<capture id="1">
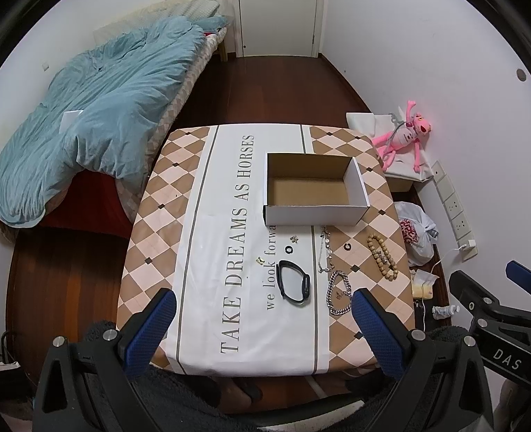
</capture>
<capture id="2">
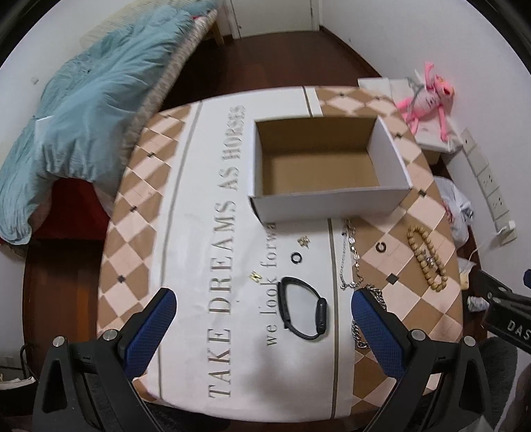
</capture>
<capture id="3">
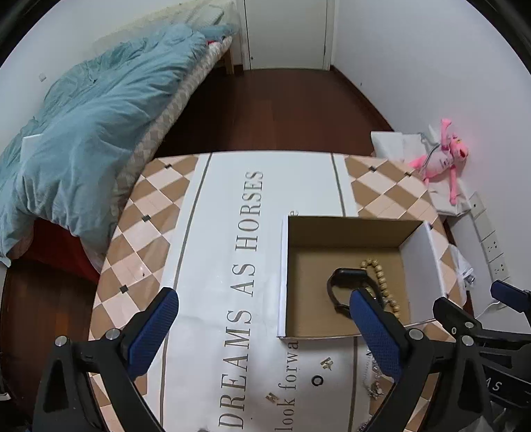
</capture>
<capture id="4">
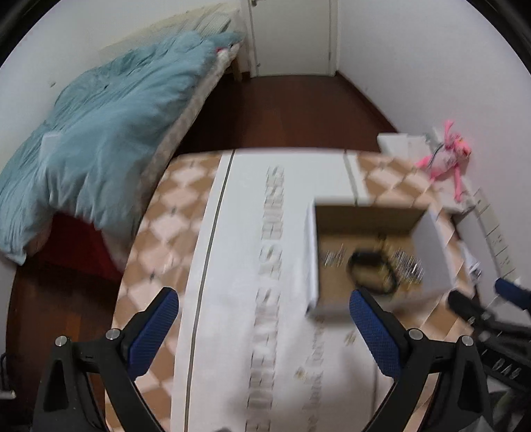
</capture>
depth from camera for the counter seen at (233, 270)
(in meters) 0.277 m
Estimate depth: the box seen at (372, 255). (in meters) 0.238 m
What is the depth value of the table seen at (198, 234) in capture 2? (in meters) 0.281 m
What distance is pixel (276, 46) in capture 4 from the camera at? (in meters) 1.693 m
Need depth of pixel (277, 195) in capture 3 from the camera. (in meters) 0.324 m
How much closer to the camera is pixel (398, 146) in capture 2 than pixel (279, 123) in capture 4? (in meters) 1.011 m
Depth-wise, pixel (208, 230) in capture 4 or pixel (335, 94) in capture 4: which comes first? pixel (208, 230) in capture 4
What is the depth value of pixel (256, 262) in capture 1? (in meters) 0.361 m
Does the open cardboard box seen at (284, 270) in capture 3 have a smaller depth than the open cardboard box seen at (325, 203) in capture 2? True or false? true
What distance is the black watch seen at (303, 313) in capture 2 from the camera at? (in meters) 0.223 m
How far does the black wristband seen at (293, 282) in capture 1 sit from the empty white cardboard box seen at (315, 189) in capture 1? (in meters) 0.198 m
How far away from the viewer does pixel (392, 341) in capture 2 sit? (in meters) 0.063 m
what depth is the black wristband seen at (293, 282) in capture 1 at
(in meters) 0.343 m
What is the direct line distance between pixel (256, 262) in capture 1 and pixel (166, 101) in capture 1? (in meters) 0.601 m
